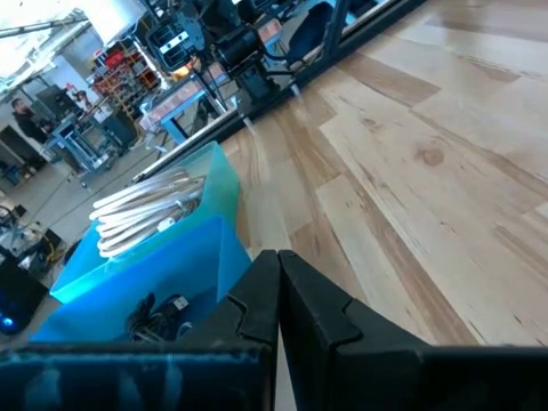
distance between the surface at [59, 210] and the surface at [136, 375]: 5571 mm.
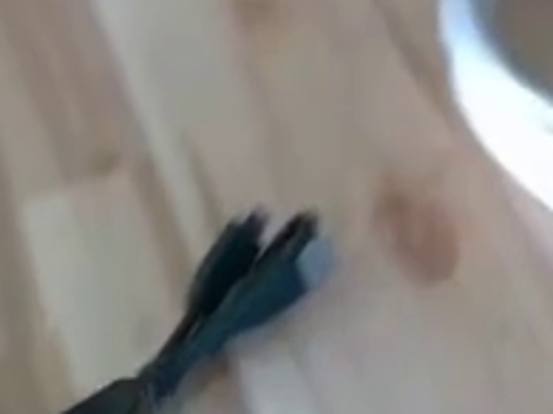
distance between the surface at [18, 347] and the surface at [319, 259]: 91 mm.
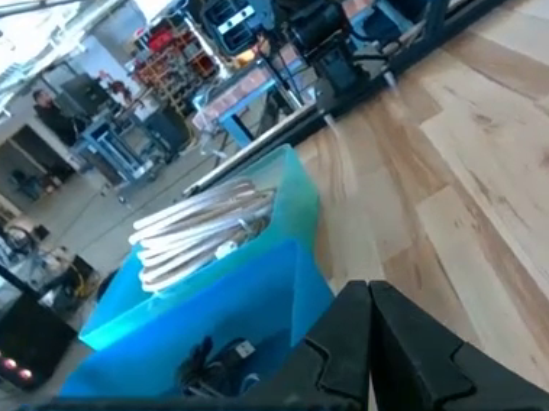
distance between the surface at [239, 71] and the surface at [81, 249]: 3733 mm.
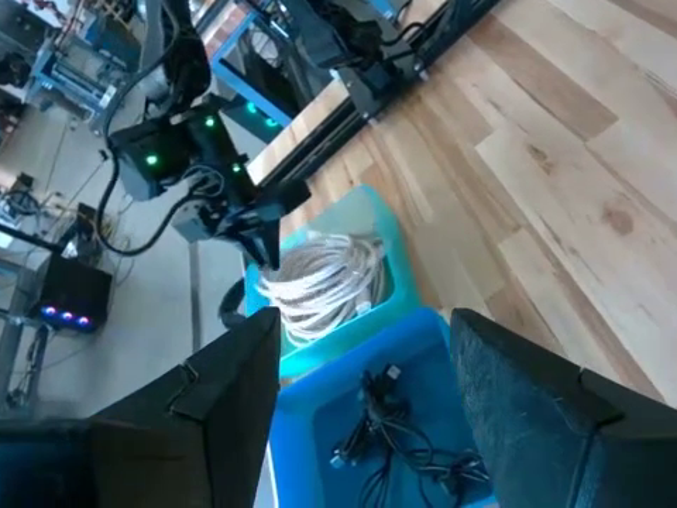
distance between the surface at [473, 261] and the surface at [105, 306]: 3576 mm.
